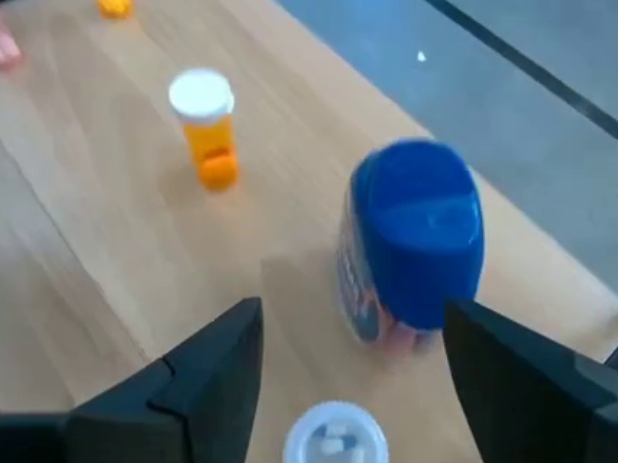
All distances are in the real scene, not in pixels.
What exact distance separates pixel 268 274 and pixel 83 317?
0.217 metres

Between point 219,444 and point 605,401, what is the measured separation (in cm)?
5.5

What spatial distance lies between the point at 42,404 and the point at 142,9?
28.8 cm

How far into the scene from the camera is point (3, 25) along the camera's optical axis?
27.8 centimetres

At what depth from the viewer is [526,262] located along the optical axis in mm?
236

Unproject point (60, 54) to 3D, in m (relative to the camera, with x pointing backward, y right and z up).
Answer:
(-0.295, -0.156, 0.111)

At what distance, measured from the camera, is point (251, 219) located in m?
0.243

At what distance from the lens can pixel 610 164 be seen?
152.0cm

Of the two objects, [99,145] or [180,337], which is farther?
[99,145]

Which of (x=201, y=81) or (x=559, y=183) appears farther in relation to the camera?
(x=559, y=183)

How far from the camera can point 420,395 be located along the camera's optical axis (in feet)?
0.672

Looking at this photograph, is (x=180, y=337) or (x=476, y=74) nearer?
(x=180, y=337)

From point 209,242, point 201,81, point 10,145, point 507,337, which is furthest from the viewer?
point 10,145

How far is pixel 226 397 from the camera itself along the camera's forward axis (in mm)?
75

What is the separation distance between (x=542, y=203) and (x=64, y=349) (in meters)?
1.421

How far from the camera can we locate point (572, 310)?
22.5 cm

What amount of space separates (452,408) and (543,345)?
0.140 meters

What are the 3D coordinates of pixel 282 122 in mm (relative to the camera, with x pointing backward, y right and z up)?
(-273, -15, 64)

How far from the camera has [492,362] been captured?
8.1 centimetres

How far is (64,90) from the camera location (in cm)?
28.0

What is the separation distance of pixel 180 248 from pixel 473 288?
5.71 inches

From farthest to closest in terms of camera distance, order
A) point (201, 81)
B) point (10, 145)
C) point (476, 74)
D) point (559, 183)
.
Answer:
point (476, 74), point (559, 183), point (10, 145), point (201, 81)

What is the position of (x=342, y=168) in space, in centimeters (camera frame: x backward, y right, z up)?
(-26.0, 1.8, 3.5)
